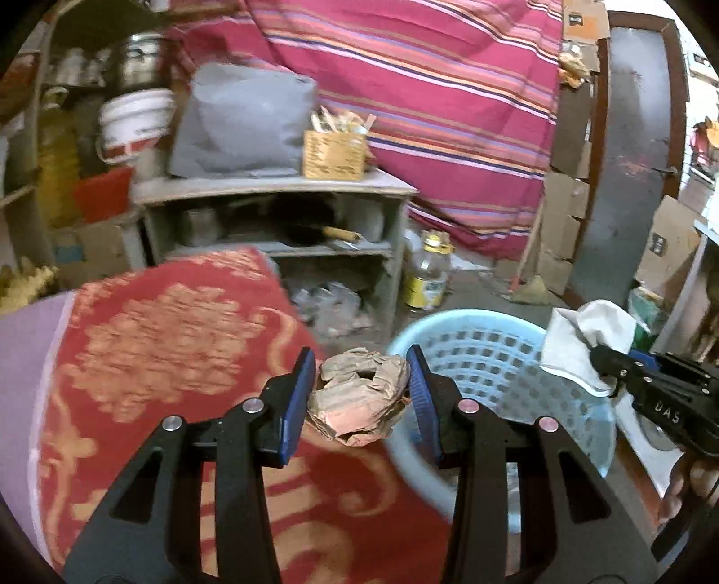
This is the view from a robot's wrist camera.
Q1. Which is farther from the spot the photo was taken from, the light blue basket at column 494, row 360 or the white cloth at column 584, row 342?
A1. My answer is the light blue basket.

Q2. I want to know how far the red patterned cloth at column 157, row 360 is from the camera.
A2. Looks like 217 millimeters.

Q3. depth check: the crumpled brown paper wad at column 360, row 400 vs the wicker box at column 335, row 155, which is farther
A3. The wicker box is the more distant one.

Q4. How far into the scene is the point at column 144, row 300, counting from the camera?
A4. Maybe 291 millimeters.

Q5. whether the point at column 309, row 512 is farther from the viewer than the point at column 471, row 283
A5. No.

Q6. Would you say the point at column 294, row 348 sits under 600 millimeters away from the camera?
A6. Yes.

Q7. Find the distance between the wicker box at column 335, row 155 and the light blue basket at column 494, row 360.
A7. 589 millimeters or so.

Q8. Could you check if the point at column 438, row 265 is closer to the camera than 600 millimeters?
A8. No.

